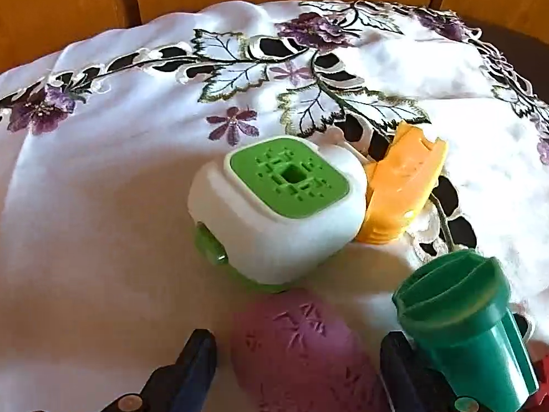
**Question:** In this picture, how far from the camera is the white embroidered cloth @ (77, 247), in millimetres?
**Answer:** The depth is 131 millimetres.

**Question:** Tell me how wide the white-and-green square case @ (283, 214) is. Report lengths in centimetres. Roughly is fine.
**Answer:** Maybe 5 centimetres.

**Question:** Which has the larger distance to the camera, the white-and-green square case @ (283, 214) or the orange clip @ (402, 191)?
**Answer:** It's the orange clip.

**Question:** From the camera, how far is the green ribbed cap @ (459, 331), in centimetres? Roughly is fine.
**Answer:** That's 8 centimetres.

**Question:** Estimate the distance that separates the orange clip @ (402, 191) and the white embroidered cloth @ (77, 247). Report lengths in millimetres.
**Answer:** I get 144 millimetres.

